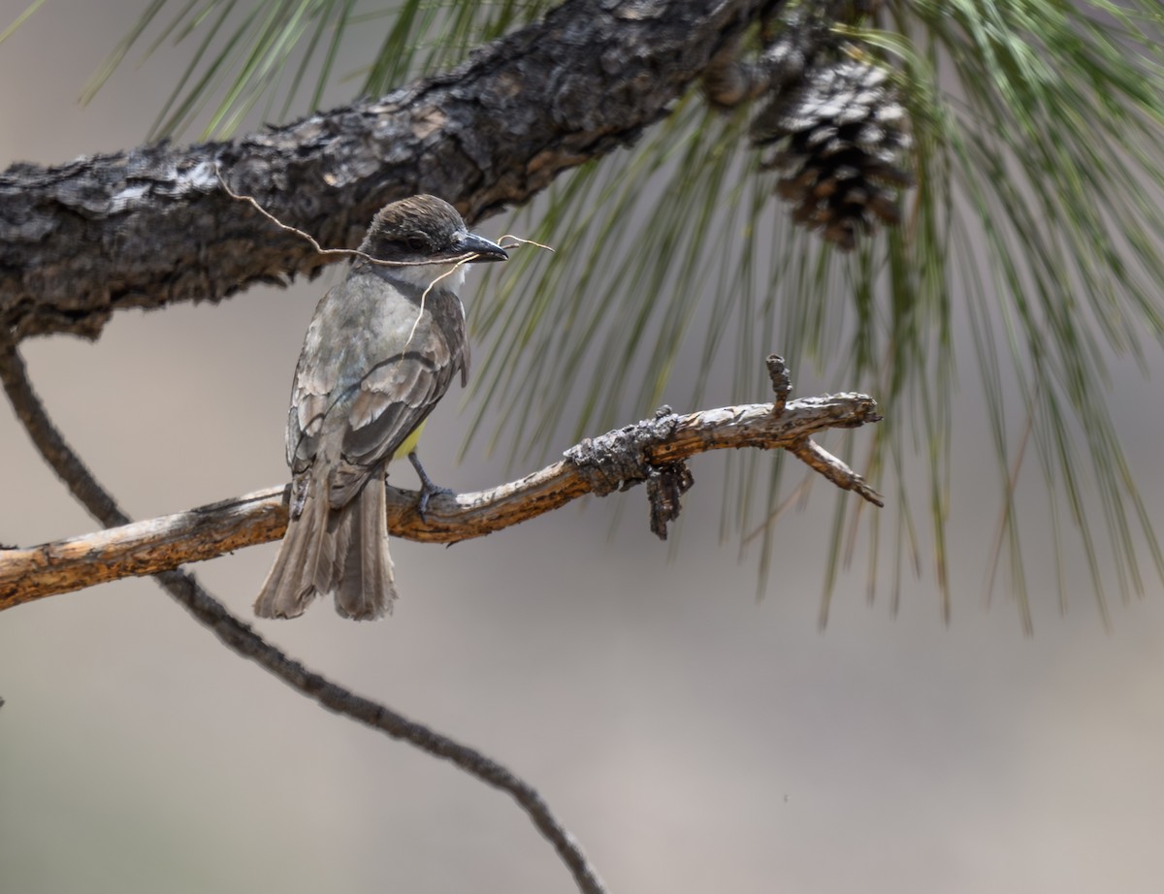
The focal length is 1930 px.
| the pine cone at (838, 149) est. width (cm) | 6.9 |
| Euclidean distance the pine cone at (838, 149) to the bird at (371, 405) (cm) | 25.3 |
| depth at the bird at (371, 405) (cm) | 83.5 |
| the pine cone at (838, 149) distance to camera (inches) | 35.5 |
